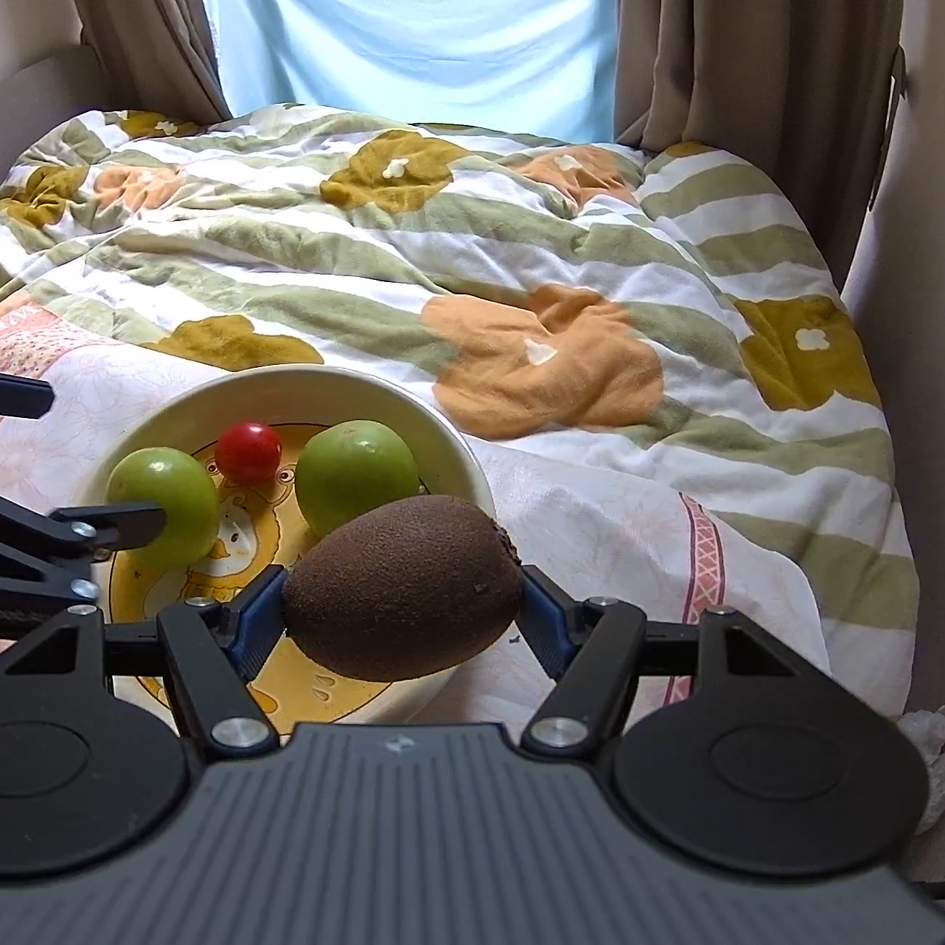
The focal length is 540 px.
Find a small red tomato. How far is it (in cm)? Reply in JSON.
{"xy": [246, 448], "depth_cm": 25.0}
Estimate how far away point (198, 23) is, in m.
1.105
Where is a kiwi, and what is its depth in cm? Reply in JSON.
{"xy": [416, 585], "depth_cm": 11.6}
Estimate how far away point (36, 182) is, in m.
0.976
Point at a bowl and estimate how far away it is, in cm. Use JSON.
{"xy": [299, 401], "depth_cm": 27.9}
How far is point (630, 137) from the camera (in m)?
0.927
